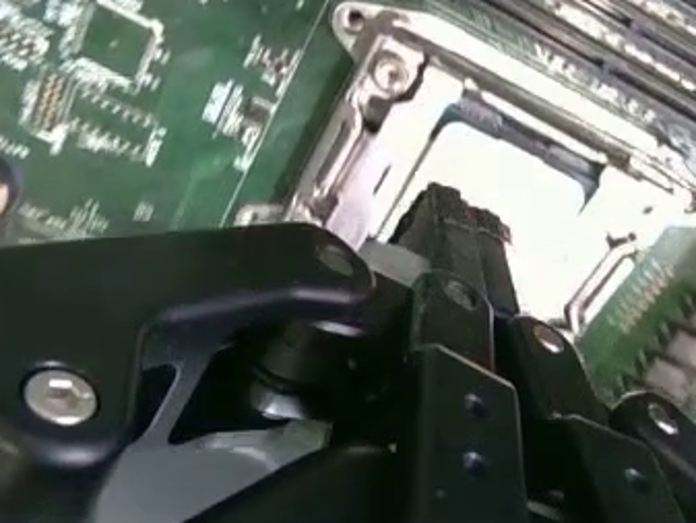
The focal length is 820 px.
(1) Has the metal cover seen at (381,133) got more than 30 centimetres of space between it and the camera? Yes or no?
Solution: no
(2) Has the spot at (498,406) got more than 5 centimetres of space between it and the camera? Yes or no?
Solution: yes
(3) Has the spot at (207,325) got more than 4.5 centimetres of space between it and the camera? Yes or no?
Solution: yes
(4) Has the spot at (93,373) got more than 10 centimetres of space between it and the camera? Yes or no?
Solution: no
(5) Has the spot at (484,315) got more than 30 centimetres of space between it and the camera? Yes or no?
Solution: no
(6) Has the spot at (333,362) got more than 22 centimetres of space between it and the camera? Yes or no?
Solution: no
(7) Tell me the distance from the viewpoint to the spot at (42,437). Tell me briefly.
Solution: Roughly 6.6 centimetres.
